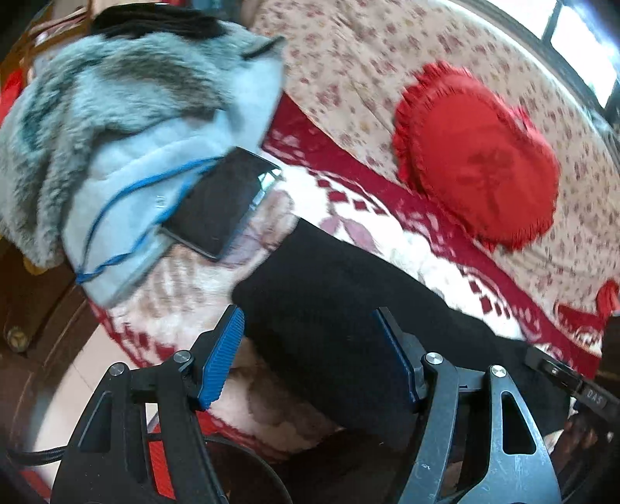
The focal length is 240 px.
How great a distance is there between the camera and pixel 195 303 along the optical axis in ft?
0.624

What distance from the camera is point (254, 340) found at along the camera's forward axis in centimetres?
18.2

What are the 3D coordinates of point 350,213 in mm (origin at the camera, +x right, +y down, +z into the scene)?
(53, -50, 287)

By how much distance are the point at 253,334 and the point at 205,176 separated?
0.184m

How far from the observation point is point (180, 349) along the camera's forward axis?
0.178 m

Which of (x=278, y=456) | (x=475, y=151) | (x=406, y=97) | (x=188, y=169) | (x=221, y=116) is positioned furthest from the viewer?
(x=406, y=97)

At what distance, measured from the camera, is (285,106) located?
1.223 feet

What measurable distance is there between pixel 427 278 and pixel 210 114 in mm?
339

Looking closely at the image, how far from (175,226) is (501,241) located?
24.67 inches

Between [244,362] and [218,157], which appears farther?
[218,157]

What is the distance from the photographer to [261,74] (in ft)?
1.035

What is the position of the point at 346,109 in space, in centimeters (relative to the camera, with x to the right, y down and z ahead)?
(9.1, -33.3, 47.4)

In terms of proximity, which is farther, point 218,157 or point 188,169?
point 218,157

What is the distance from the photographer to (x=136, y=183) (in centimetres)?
17.7

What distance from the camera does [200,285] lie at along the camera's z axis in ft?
0.647

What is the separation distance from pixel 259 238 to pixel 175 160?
129mm

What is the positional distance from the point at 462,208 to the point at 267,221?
37.9cm

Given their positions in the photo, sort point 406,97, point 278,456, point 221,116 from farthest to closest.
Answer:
1. point 406,97
2. point 221,116
3. point 278,456

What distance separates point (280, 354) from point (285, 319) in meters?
0.028

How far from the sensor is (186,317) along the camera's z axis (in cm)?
18.5

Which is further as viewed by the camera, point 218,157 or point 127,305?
point 218,157

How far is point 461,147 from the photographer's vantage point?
0.336 metres

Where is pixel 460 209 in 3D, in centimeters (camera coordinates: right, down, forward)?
(30.2, -8.8, 39.5)
